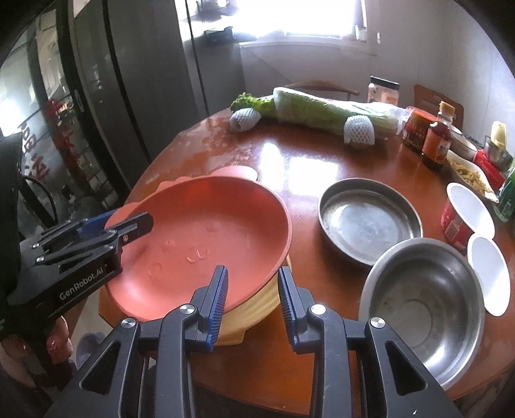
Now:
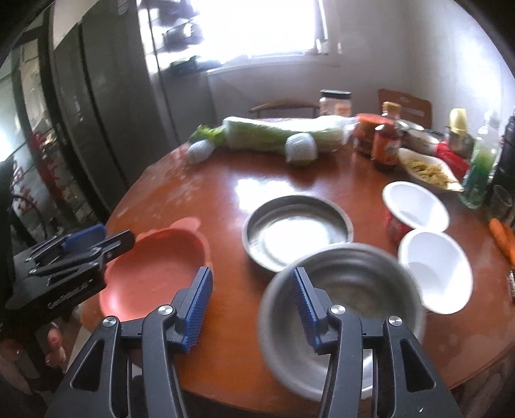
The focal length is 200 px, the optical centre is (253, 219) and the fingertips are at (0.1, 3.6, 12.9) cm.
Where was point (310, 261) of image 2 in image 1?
[398, 254]
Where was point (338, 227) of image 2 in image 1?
[404, 220]
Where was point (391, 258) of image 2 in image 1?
[464, 259]
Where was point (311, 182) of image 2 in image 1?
[368, 168]
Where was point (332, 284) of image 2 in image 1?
[407, 278]
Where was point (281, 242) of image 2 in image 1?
[353, 229]
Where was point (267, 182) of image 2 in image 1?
[323, 161]
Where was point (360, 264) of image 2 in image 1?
[435, 261]
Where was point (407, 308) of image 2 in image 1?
[470, 309]
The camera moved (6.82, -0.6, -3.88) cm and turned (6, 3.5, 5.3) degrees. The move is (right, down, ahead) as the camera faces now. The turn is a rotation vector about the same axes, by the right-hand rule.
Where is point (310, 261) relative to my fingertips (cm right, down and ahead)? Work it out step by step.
Match in image 1: (398, 254)
Lens distortion: too large to triangulate
Depth by eye: about 18.3 cm
Right of the camera: about 5.5 cm
Down from the camera: about 4.0 cm
From the fingertips = (right, down, depth) - fingertips = (5.5, 4.0, 18.3) - (0.1, 3.6, 12.9) = (5.4, 0.4, 5.4) cm
Would closing now pinch that exact spot? no
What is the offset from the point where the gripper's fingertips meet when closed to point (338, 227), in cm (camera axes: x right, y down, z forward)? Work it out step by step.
Match in image 1: (404, 220)
Lens distortion: too large to triangulate
Depth by eye: about 25.5 cm
Right of the camera: about 11.5 cm
Down from the camera: about 1.1 cm
From the fingertips = (right, down, depth) - fingertips = (11.5, 1.1, 25.5) - (0.1, 3.6, 12.9) = (11.4, -2.5, 12.6) cm
Would closing now pinch that exact spot? no
